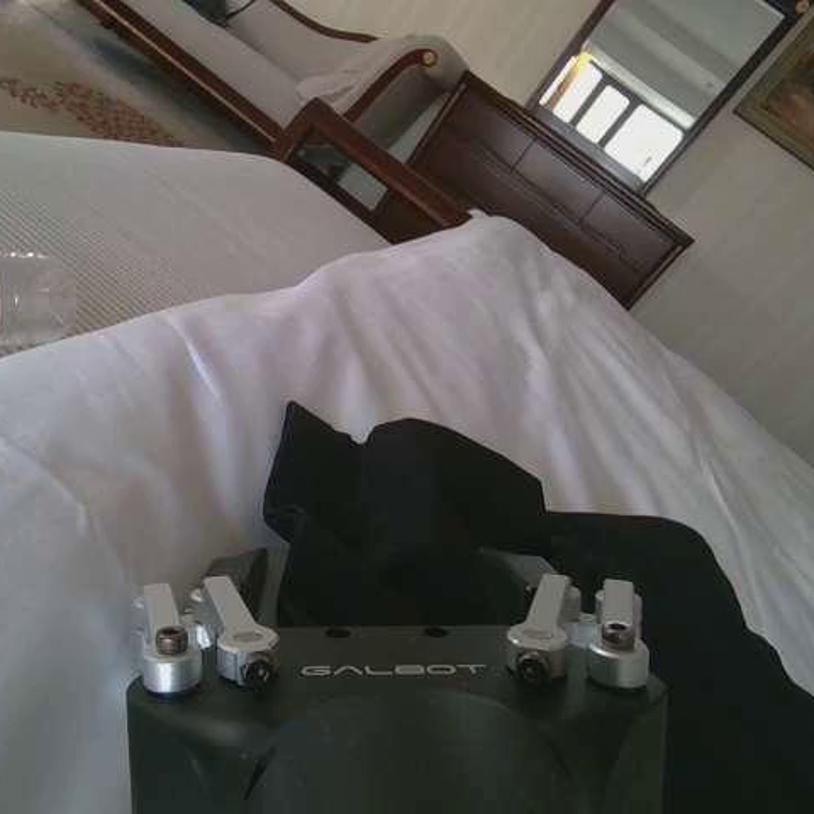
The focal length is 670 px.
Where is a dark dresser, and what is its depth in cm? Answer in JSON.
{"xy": [487, 151], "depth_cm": 283.7}
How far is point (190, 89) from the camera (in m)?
3.476
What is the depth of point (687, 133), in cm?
295.5
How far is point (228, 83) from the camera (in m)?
2.851
